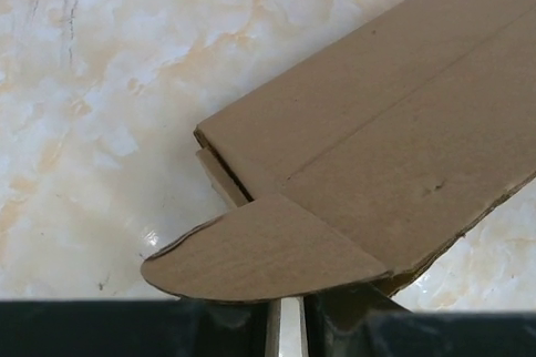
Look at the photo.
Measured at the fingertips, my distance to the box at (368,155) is 4.3 centimeters.
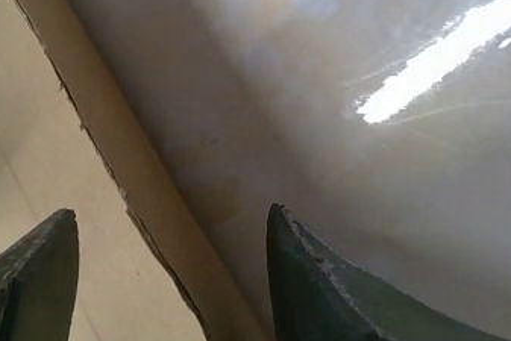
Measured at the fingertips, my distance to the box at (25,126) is 11.2 centimeters.
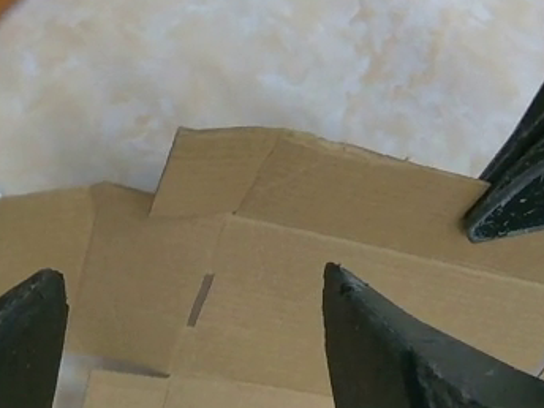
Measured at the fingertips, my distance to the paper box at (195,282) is 11.7 centimeters.
